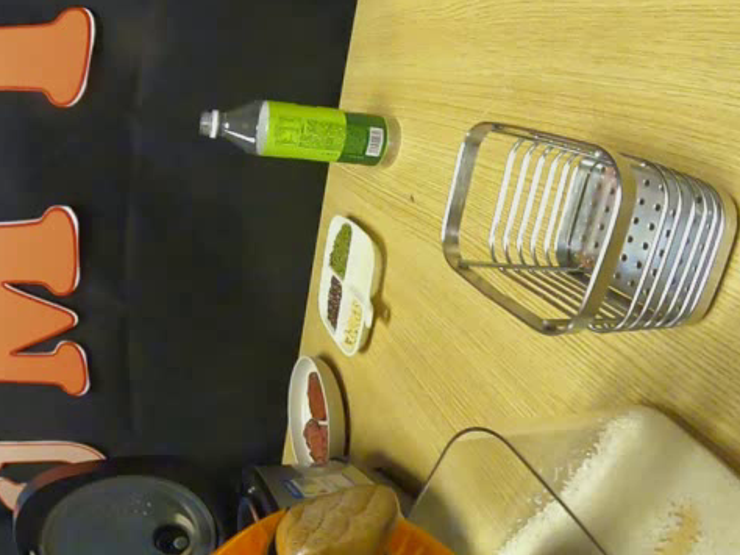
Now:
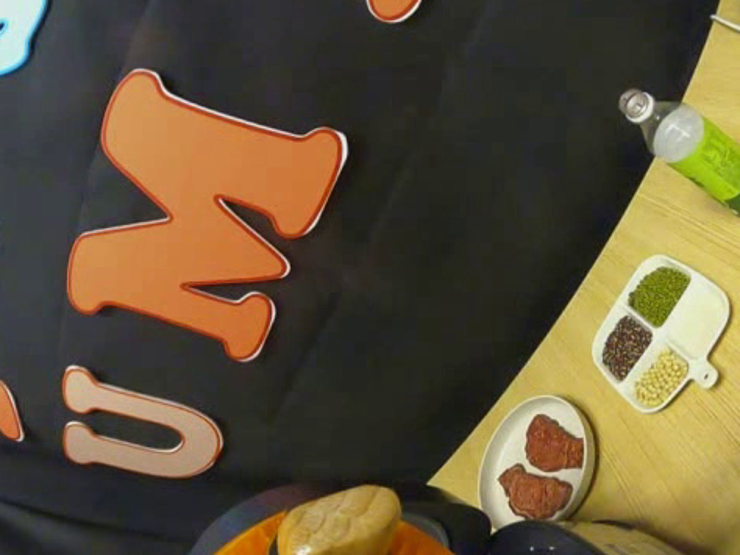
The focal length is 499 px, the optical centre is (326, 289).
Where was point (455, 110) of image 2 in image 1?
[140, 155]
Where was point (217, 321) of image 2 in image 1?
[48, 371]
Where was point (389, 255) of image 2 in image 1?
[143, 282]
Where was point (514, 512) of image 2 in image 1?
[313, 459]
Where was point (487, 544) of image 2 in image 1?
[228, 490]
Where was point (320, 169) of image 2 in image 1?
[63, 238]
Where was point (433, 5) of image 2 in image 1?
[98, 77]
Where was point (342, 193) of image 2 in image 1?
[88, 249]
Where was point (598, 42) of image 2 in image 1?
[257, 44]
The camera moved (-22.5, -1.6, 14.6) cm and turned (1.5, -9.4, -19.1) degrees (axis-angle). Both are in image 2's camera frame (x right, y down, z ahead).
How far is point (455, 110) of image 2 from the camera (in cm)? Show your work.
Same point in image 1: (140, 155)
Lens distortion: too large to triangulate
Depth by eye ≈ 54.3 cm
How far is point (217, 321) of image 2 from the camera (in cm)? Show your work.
Same point in image 1: (48, 371)
Lens distortion: too large to triangulate
Depth by eye ≈ 66.5 cm
